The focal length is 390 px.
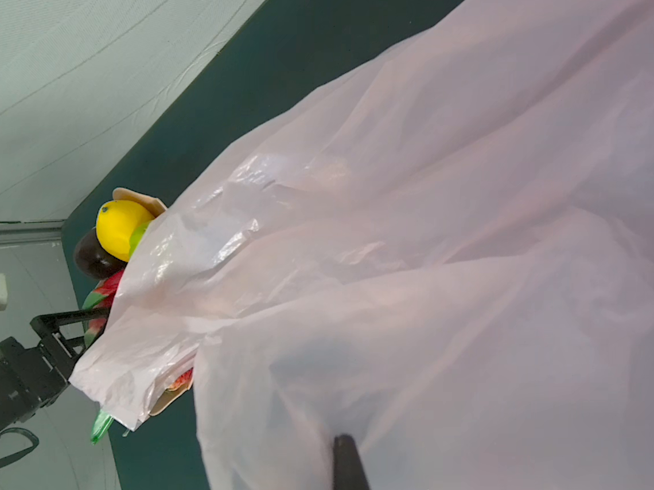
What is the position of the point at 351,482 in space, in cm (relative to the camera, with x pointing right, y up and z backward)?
(0.5, -4.3, -7.6)

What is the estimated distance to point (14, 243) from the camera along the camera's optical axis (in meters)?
0.699

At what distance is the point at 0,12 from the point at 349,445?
0.451 metres

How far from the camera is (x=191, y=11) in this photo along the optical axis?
413 mm

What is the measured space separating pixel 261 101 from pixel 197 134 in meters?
0.114

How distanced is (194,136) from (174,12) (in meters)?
0.130

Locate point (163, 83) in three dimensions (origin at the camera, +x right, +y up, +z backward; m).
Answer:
(-0.215, 0.200, -0.504)

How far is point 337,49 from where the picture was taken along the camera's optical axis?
0.353 m

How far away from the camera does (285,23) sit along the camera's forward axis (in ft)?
1.267

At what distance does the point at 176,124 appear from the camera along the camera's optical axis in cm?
50.5

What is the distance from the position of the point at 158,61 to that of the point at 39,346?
1.056ft

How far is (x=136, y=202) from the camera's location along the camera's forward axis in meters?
0.451

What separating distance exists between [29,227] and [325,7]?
68.4 centimetres

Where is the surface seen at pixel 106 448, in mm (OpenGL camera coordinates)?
(-395, -341, -696)

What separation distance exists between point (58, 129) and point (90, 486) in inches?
21.93

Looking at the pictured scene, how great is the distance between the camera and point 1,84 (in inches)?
16.19

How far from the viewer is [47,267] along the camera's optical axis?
2.381 feet

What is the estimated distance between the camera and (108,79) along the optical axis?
1.518 ft
